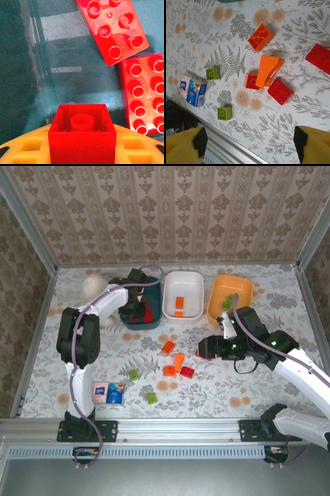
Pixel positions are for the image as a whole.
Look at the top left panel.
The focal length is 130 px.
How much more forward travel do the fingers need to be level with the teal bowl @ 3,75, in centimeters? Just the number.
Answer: 1.0
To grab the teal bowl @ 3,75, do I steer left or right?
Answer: left
